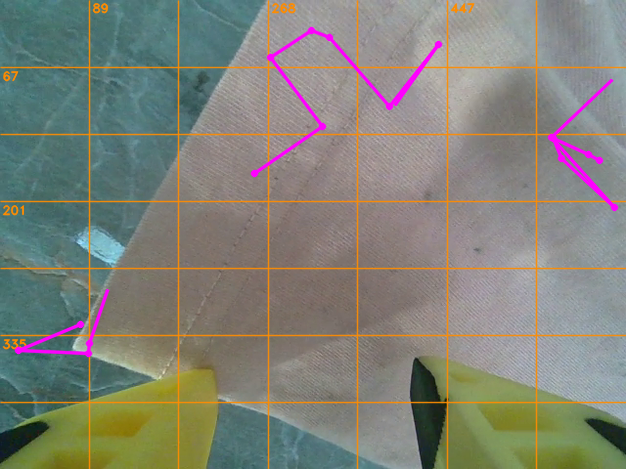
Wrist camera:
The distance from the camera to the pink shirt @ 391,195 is 10 cm.
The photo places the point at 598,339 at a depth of 12 cm.
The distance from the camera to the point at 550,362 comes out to 12 cm.
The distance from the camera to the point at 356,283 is 10 cm.
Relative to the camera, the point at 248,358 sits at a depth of 10 cm.
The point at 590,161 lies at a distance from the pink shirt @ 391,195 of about 6 cm.
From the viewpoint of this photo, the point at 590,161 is 10 cm away.
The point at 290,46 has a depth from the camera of 9 cm.
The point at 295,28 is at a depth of 8 cm.
